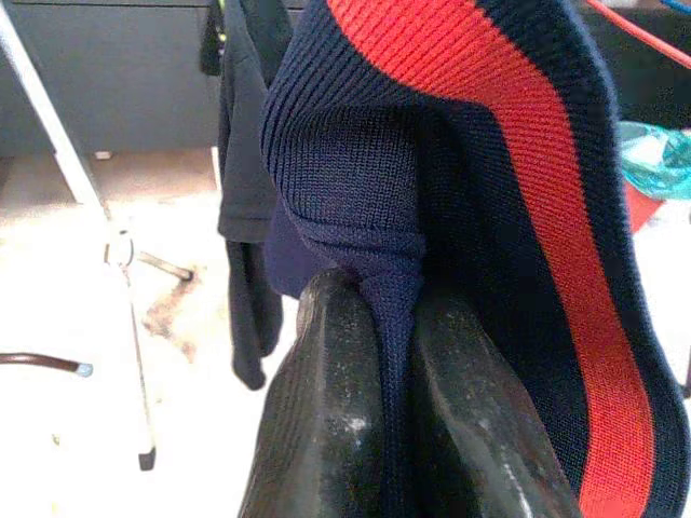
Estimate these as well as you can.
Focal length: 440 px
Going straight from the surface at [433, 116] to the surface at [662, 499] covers 78 mm.
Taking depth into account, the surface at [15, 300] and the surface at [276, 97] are 1131 mm apart.
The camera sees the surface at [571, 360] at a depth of 76 mm.
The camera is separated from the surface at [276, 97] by 66 mm.
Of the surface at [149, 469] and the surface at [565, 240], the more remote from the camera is the surface at [149, 469].
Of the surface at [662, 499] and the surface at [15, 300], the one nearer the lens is the surface at [662, 499].
